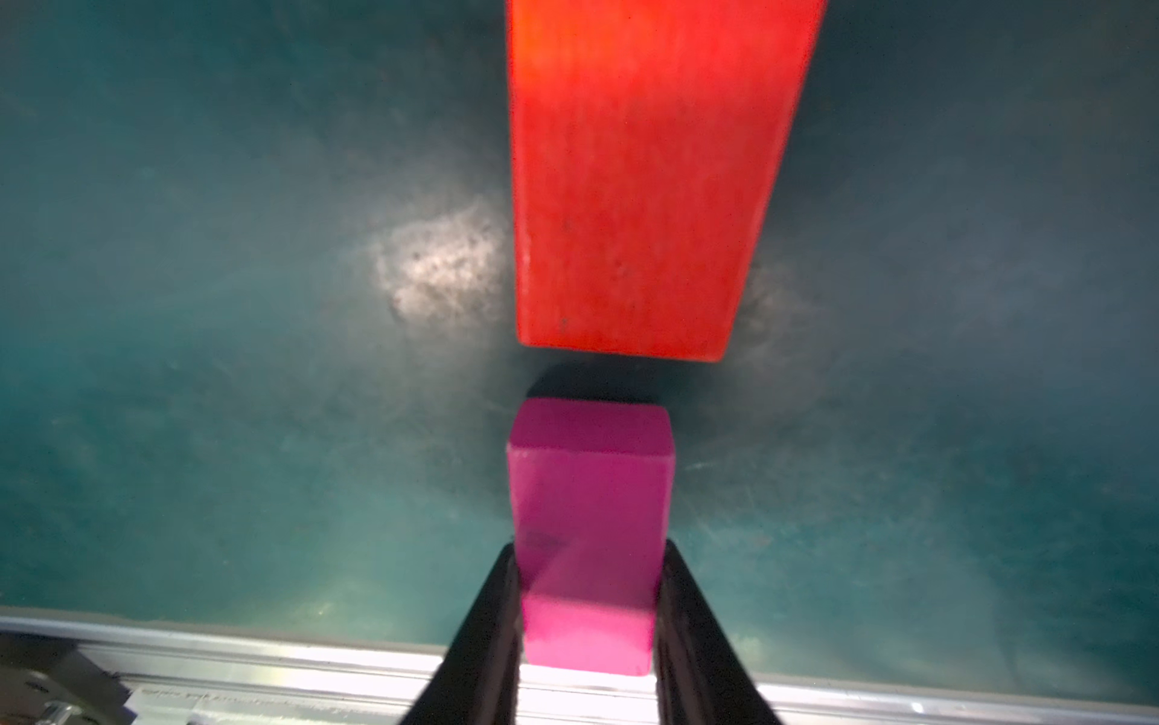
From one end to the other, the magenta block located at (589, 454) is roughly 5.9 cm.
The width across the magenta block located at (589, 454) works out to 2.8 cm.
